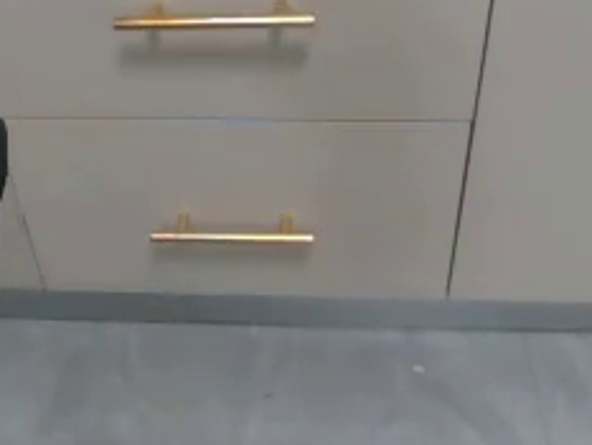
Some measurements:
Comparing how far the spot at (148, 387) and the spot at (242, 29) are from the camera, the nearer is the spot at (242, 29).
The z-distance from the camera to the spot at (64, 265) is 91.9 cm.
Seen from the camera, the spot at (29, 400) lies at a depth of 90.1 cm.
Relative to the camera, the spot at (161, 438) sits at a depth of 87.2 cm.
The picture puts the spot at (179, 207) at a depth of 85.1 cm.
